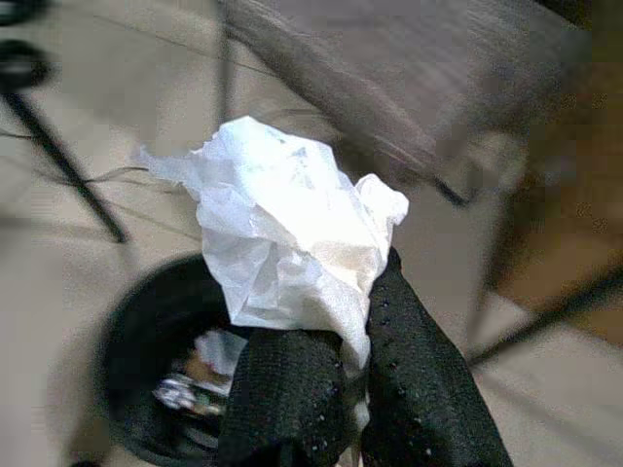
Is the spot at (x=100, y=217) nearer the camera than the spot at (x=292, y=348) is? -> No
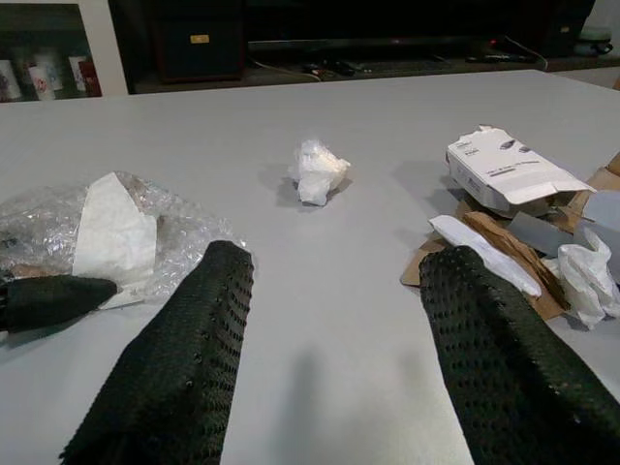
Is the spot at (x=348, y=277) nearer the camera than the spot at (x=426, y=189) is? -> Yes
